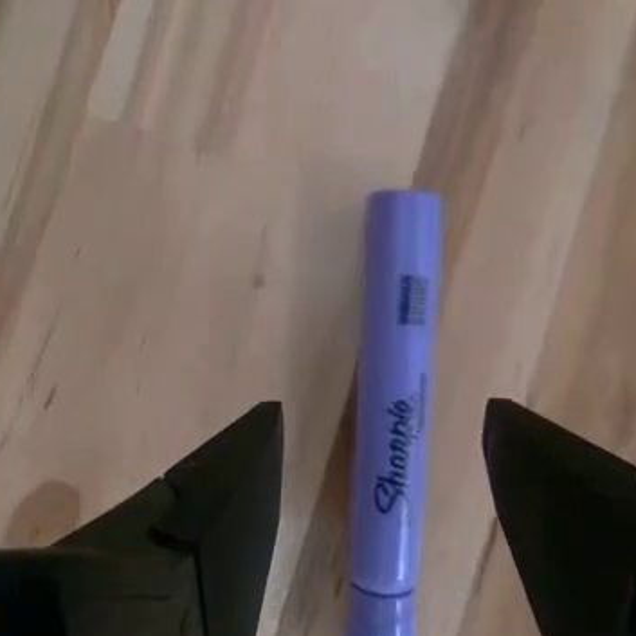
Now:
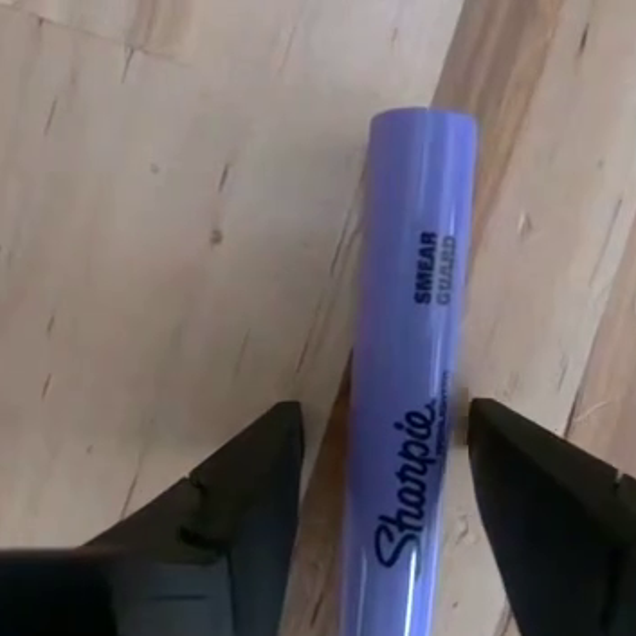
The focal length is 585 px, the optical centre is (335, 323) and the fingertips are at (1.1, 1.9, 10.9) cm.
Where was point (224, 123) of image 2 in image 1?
[263, 199]
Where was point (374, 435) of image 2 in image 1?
[371, 418]
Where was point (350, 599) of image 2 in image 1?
[358, 539]
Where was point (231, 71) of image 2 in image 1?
[268, 163]
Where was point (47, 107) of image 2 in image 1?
[141, 192]
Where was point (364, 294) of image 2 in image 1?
[365, 317]
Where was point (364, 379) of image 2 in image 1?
[365, 377]
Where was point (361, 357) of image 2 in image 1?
[363, 362]
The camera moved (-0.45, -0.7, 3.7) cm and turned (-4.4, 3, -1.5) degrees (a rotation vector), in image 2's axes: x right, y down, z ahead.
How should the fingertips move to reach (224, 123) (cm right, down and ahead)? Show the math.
Match in image 1: (263, 199)
Lens distortion: small
Without the rotation = (263, 199) rotated by (4.4, -3, 1.5) degrees = (234, 148)
Disparity in y = 148 - 123 = 25 px
Pixels from centre = 148 - 323 = -175 px
Depth = (focal length × move down - pixels from centre × move ahead) / disparity = (585 × (-0.7) - (-175) × 3.7) / 25 = (-409.5 - (-647.5)) / 25 = 238 / 25 = 9.5 cm
Right of the camera = (x - centre x) × depth / focal length = (224 - 335) × 9.5 / 585 = -1.8 cm
Down from the camera = (y - centre y) × depth / focal length = (123 - 323) × 9.5 / 585 = -3.2 cm
From the fingertips = (right, down, depth) - fingertips = (-1.8, -3.2, 9.5) - (1.1, 1.9, 10.9) = (-2.9, -5.1, -1.4) cm
Between the fingers? no
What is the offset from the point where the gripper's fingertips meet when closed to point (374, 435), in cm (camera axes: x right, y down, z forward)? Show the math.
Match in image 1: (371, 418)
Lens distortion: small
Without the rotation = (371, 418) rotated by (4.4, -3, 1.5) degrees = (338, 373)
Disparity in y = 373 - 435 = -62 px
Pixels from centre = 373 - 323 = 50 px
Depth = (focal length × move down - pixels from centre × move ahead) / disparity = (585 × (-0.7) - 50 × 3.7) / (-62) = (-409.5 - 185) / (-62) = -594.5 / (-62) = 9.6 cm
Right of the camera = (x - centre x) × depth / focal length = (374 - 335) × 9.6 / 585 = 0.6 cm
Down from the camera = (y - centre y) × depth / focal length = (435 - 323) × 9.6 / 585 = 1.8 cm
From the fingertips = (right, down, depth) - fingertips = (0.6, 1.8, 9.6) - (1.1, 1.9, 10.9) = (-0.5, -0.1, -1.3) cm
Between the fingers? yes
